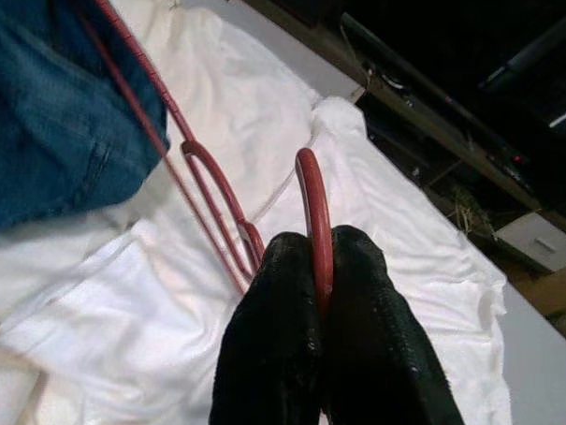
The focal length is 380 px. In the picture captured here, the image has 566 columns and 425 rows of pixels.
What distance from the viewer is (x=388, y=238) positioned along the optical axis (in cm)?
53.3

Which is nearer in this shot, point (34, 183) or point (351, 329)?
point (351, 329)

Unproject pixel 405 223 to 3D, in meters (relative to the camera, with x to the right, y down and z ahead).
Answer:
(0.195, 0.017, 0.599)

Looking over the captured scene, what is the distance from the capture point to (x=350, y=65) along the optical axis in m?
1.357

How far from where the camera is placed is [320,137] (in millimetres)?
506

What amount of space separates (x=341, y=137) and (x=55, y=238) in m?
0.490

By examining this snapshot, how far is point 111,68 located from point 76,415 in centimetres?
19.1

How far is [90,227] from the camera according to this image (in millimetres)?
259

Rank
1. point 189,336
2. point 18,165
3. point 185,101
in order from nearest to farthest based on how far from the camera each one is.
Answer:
point 18,165, point 189,336, point 185,101

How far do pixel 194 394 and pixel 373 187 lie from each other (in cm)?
44.7

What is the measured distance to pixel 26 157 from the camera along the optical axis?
0.630 ft

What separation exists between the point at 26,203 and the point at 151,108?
91 mm

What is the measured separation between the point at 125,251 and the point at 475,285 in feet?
1.829

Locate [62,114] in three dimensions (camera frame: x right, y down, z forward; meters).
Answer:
(-0.116, -0.051, 0.194)

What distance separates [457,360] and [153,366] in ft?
1.268

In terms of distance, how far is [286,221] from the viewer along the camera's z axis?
377mm

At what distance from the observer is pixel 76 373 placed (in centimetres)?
20.0

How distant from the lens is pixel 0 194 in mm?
191

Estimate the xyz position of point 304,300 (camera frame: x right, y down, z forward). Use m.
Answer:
(0.004, 0.016, 0.067)

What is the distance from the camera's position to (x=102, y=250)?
0.239 metres

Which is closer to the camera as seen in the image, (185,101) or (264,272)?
(264,272)

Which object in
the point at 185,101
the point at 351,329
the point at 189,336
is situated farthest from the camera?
the point at 185,101

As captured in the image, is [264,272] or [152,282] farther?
[152,282]
